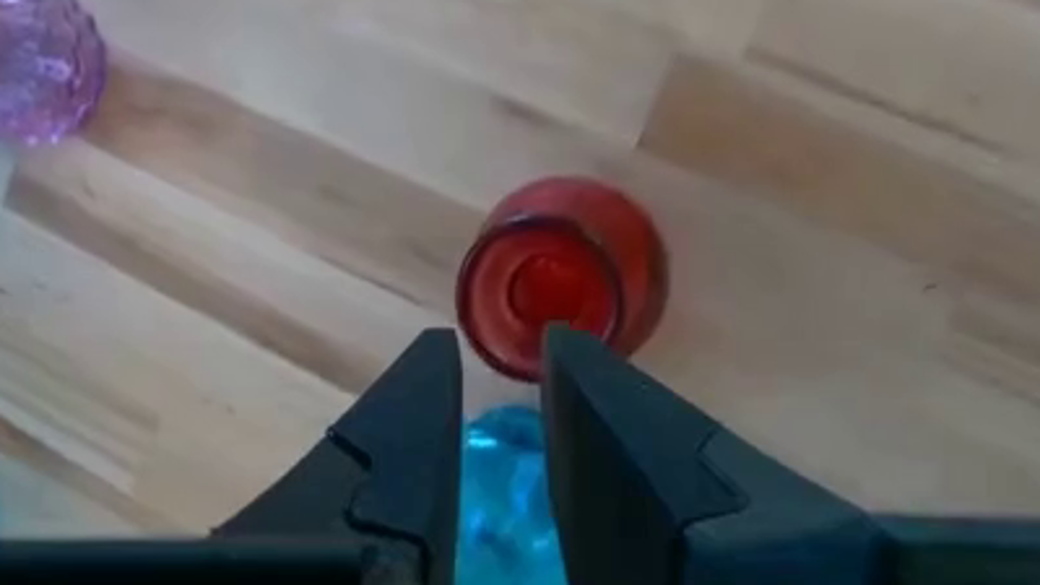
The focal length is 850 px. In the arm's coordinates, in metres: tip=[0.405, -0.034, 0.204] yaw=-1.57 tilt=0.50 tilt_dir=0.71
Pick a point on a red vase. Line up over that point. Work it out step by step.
Red vase: at (562, 279)
Spot straight below the gripper: (609, 297)
Offset right in the picture ~ -0.012 m
Offset up in the picture ~ 0.004 m
Picture right, in the arm's axes = (cos(yaw), sin(yaw)) = (cos(-1.57), sin(-1.57)) = (0.001, -1.000)
Picture up, in the arm's axes = (-sin(yaw), cos(yaw)) = (1.000, 0.001)
Move = offset right * picture right + offset up * picture up = -0.012 * (0.001, -1.000) + 0.004 * (1.000, 0.001) = (0.004, 0.012) m
Target = tip + move = (0.405, -0.034) + (0.004, 0.012) = (0.409, -0.022) m
Length of the move = sqrt(0.004**2 + 0.012**2) = 0.013 m
Lined up before moving (within 0.02 m)? 0.013 < 0.02, so yes
